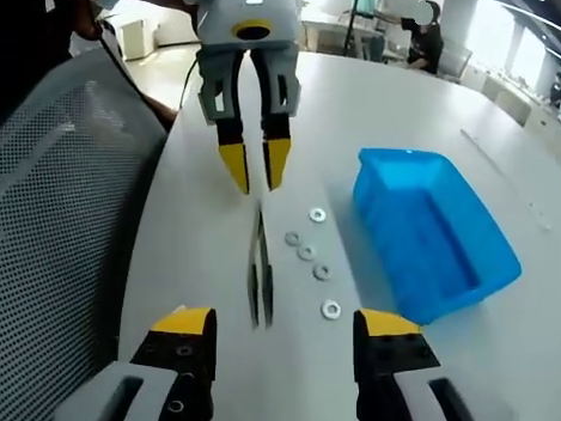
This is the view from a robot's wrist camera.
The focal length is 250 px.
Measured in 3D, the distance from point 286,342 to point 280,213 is one hundred nineteen millimetres.
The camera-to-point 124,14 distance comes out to two thousand four hundred sixty-five millimetres.
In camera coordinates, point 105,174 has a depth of two hundred twelve millimetres.
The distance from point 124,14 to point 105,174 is four thousand three hundred sixty-seven millimetres.
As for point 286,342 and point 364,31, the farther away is point 364,31.
